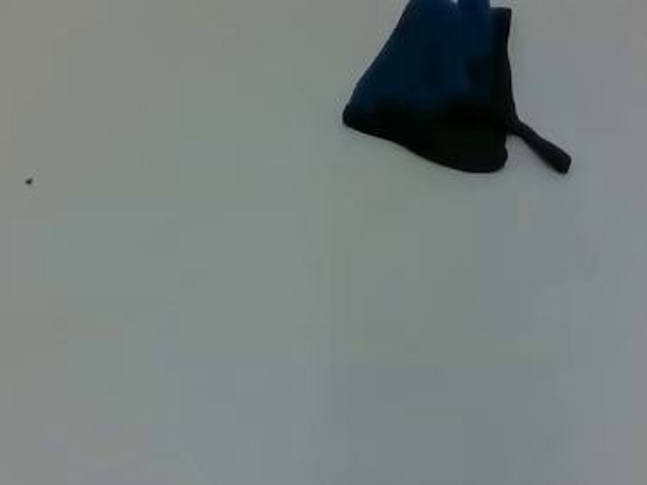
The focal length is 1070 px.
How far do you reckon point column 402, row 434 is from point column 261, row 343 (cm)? Approx. 8.5cm
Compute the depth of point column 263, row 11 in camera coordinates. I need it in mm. Approx. 684mm
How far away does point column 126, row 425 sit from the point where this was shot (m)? Approx. 0.512m
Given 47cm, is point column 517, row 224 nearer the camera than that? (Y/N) N
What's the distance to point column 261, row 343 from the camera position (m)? Approx. 0.542m
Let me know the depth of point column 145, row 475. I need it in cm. Approx. 49.8cm
